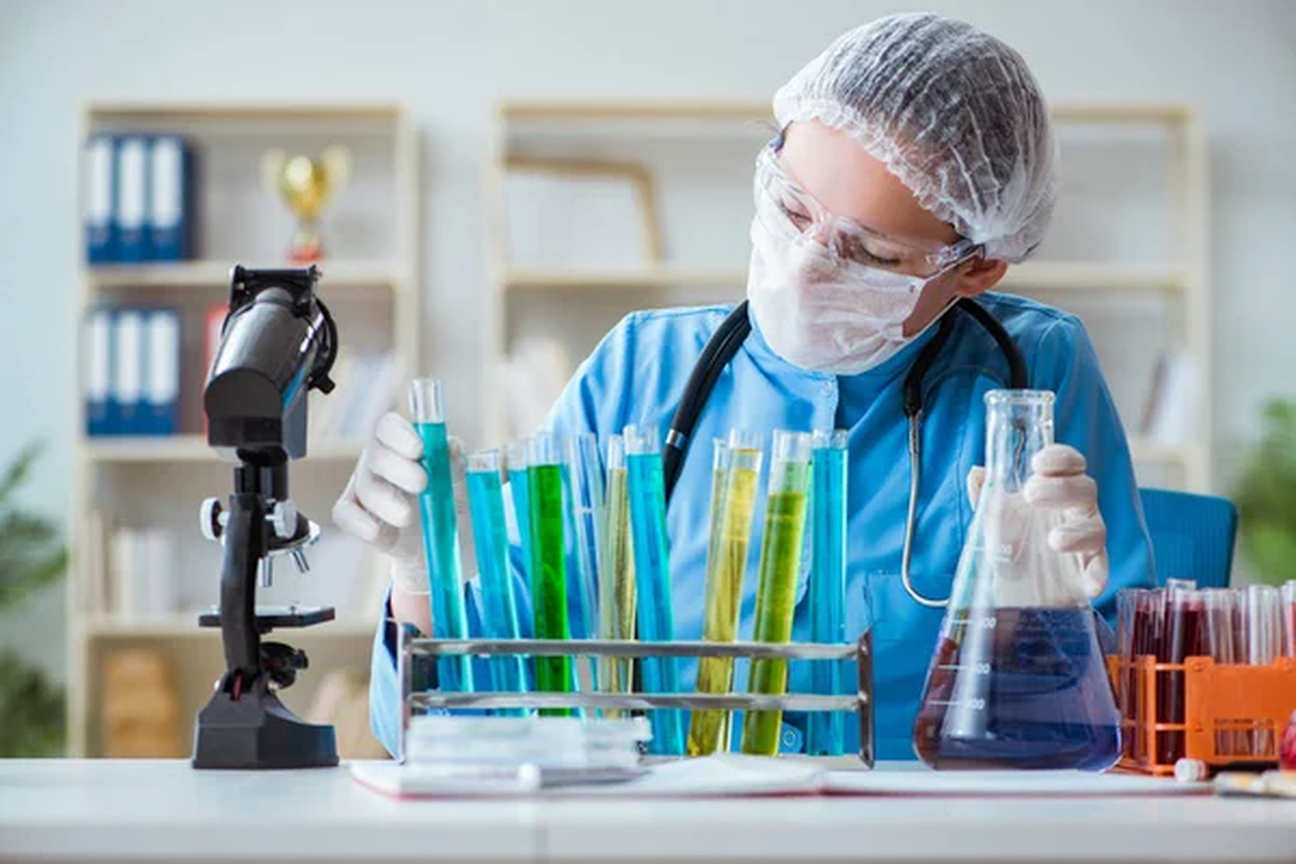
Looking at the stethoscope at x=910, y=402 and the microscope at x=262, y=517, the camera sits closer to the microscope.
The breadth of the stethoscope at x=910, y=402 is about 26 centimetres.
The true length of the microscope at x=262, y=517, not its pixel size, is 29 centimetres.
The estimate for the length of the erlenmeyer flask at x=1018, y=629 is 21 centimetres.
